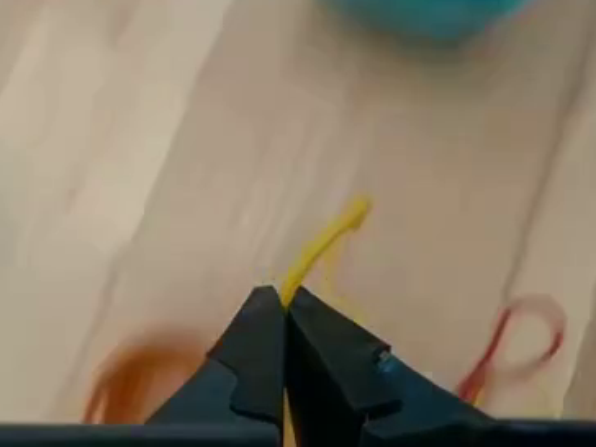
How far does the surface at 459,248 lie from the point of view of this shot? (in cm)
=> I'd estimate 29.0 cm.
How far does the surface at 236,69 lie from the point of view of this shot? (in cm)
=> I'd estimate 28.3 cm.
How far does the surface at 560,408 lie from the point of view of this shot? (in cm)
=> I'd estimate 28.7 cm.
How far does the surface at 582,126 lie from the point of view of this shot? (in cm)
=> I'd estimate 31.4 cm.
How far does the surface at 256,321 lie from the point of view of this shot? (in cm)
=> I'd estimate 8.6 cm.
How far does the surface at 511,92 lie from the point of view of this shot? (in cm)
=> I'd estimate 30.9 cm.
